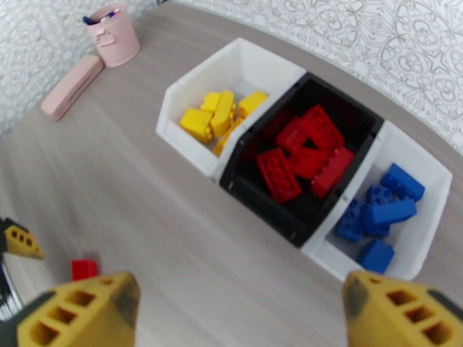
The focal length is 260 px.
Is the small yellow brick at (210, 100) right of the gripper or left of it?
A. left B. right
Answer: A
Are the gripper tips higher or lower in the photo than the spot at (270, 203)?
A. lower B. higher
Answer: A
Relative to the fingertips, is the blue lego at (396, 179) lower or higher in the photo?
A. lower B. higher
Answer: B
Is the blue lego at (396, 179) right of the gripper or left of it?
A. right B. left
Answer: A
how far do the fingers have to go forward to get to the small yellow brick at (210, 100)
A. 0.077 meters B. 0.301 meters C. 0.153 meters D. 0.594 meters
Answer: B
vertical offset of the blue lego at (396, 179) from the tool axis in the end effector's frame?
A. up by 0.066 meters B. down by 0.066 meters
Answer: B
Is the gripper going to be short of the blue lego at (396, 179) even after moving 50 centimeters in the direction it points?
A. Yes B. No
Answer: B
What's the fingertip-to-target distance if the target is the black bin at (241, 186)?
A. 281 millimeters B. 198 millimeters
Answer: B
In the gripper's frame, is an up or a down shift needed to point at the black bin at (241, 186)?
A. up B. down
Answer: B
